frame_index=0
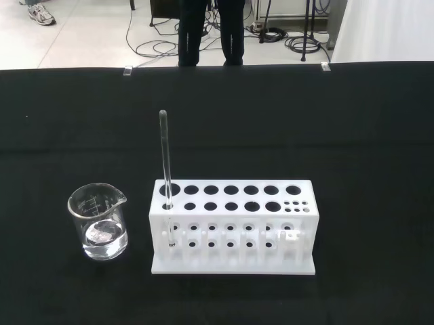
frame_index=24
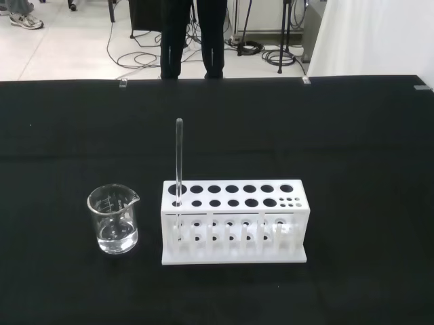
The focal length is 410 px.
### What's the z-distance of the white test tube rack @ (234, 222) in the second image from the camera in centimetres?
65.3 centimetres

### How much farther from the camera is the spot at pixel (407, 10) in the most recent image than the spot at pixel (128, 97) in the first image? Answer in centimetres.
30.8 centimetres

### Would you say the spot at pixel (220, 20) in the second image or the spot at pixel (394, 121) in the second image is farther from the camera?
the spot at pixel (220, 20) in the second image

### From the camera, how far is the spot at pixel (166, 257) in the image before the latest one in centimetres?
58.7 centimetres

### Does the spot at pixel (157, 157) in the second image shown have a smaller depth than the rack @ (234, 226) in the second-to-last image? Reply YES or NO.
NO

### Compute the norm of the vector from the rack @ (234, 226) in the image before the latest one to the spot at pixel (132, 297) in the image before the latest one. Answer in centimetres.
16.7 centimetres

